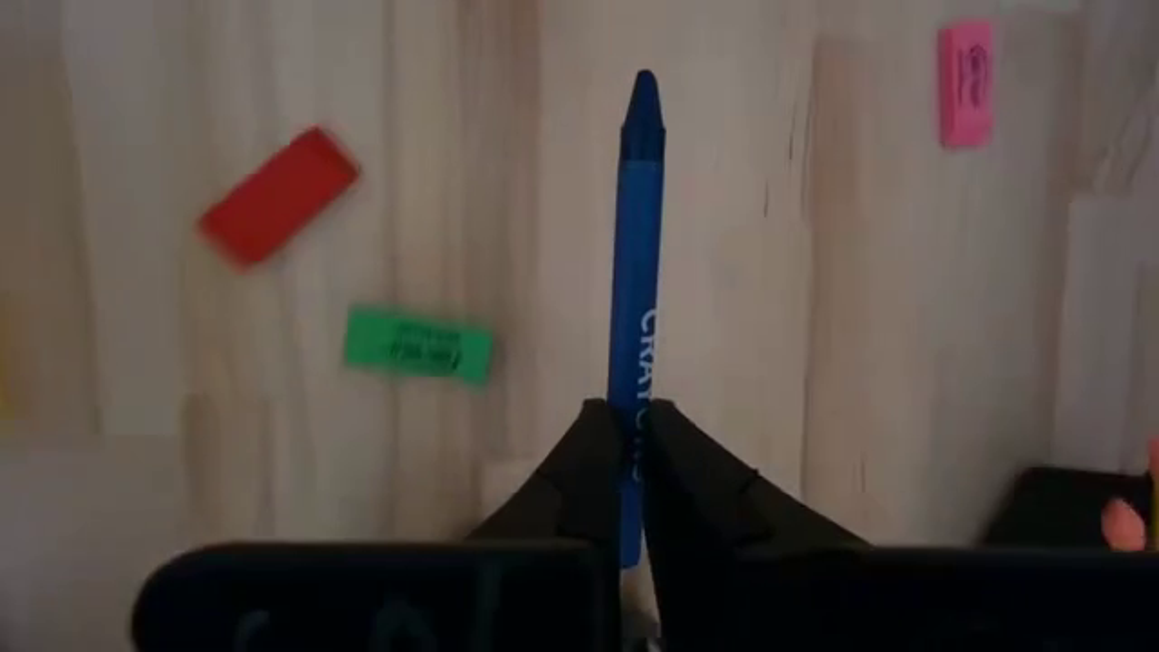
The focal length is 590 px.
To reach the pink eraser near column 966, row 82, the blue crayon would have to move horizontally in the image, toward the right.
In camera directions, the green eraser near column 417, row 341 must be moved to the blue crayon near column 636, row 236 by 6.5 cm right, 1.8 cm up and 10.8 cm back.
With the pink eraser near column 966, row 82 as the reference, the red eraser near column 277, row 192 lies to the left in the picture.
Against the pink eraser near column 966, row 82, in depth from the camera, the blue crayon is closer.
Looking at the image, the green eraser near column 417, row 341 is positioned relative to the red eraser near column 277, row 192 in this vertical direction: down.
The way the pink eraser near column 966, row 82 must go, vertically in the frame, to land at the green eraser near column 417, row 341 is down.
